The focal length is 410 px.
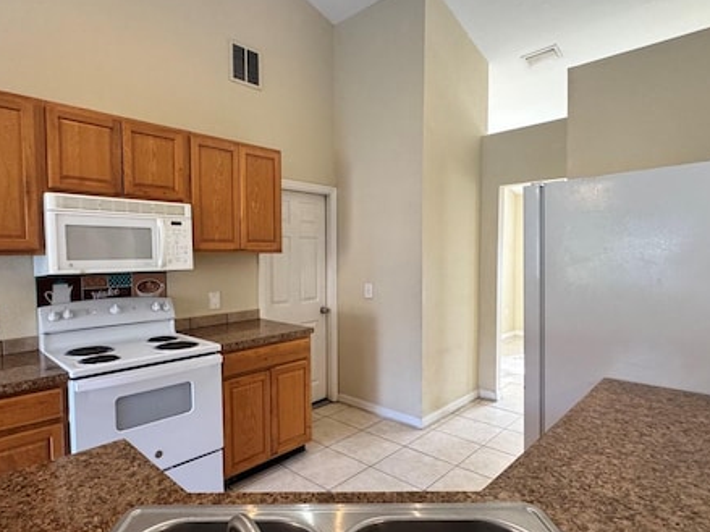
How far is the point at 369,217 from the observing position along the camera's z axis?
3.80 meters

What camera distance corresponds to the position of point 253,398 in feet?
8.52

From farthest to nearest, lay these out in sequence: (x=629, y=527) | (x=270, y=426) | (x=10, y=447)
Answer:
(x=270, y=426) > (x=10, y=447) > (x=629, y=527)

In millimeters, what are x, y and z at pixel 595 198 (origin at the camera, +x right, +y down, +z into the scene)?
(993, -280, 1843)

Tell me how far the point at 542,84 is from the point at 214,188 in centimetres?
417

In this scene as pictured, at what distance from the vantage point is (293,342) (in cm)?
285

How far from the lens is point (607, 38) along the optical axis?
415 centimetres

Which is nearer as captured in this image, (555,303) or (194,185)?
(555,303)

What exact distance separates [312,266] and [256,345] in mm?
1449

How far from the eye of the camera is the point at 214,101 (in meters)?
3.12

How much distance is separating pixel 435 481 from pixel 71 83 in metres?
3.36

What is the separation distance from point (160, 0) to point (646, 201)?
311 cm

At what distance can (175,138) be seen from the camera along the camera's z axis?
8.17 feet

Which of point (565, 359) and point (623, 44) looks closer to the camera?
point (565, 359)

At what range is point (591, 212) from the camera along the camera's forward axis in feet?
6.07

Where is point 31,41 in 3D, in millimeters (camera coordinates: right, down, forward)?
(-1835, -1267, 2216)

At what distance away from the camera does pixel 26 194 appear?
1.91 m

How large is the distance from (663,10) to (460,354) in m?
3.39

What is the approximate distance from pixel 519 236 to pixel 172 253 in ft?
21.4

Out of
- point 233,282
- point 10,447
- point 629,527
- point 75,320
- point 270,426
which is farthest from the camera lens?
point 233,282

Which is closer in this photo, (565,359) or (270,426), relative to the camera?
(565,359)

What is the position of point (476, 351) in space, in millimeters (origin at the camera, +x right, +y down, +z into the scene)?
(1205, 882, 4321)

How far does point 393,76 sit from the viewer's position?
361 cm
